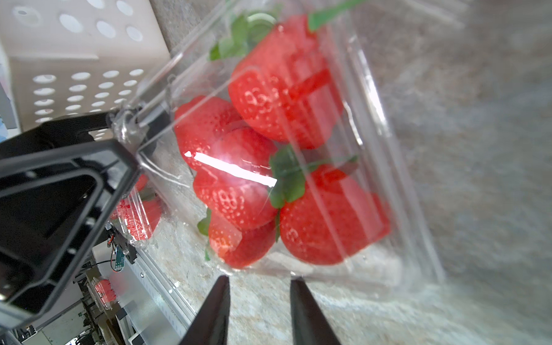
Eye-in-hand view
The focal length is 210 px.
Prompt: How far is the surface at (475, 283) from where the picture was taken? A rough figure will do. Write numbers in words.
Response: nine centimetres

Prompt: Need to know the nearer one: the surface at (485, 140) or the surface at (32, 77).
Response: the surface at (485, 140)

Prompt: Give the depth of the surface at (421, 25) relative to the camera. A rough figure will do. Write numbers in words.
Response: seven centimetres

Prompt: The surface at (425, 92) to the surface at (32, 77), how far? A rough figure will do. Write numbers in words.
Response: seventeen centimetres

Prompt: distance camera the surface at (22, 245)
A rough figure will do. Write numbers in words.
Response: eight centimetres

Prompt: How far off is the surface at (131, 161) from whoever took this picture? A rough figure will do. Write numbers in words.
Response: eight centimetres

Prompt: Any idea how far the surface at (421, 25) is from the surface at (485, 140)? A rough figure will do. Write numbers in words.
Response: four centimetres

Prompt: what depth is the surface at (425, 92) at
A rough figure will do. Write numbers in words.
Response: eight centimetres

